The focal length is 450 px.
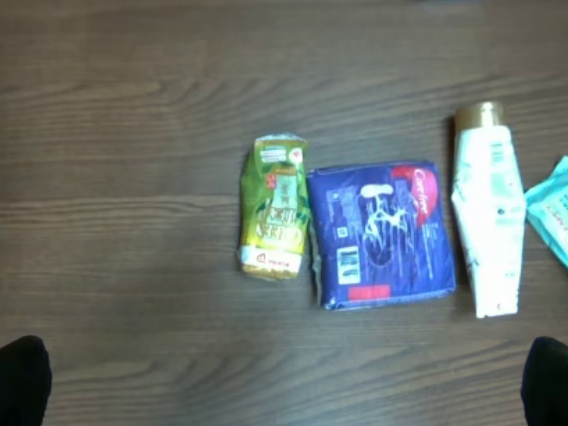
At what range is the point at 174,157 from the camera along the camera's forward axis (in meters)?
0.46

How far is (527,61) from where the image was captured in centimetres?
49.8

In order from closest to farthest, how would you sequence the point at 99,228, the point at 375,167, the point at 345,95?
the point at 375,167, the point at 99,228, the point at 345,95

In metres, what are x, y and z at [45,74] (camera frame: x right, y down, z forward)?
(-0.251, -0.146, 0.464)

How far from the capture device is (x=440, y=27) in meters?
0.50

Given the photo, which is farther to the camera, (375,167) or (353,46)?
(353,46)

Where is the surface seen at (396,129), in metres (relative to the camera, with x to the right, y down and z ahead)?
(0.119, -0.089, 0.480)

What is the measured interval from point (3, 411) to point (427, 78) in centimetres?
49.2

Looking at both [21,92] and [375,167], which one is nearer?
[375,167]

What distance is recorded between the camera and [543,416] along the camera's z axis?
0.08 m

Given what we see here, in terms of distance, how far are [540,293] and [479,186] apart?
0.441 feet

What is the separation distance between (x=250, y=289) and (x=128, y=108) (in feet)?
0.74

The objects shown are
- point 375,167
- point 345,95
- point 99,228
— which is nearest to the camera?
point 375,167

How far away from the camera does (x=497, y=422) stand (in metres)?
0.45

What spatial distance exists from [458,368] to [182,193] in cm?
33.0

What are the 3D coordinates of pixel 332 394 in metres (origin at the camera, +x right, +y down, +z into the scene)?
(0.047, 0.178, 0.447)

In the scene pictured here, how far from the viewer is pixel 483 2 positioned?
502 millimetres

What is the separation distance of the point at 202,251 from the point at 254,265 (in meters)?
0.07

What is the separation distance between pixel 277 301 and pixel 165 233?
13.1 centimetres

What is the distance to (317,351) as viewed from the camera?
1.477ft

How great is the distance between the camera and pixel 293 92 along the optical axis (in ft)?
1.57

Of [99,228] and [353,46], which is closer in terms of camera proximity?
[99,228]

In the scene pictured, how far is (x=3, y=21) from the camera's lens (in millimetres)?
467
